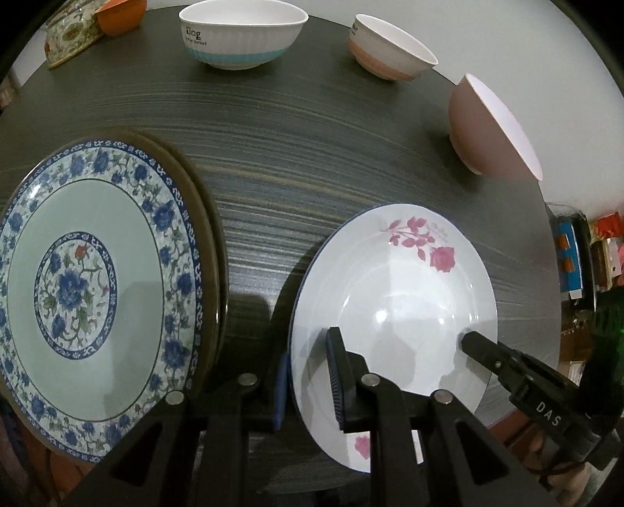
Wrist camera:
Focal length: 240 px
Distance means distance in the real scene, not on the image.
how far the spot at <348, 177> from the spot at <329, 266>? Approx. 6.6 cm
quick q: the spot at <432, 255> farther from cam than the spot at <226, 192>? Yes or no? Yes
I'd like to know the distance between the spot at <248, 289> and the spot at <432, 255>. Approx. 12.1 cm
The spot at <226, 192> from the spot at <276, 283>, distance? Approx. 5.7 cm
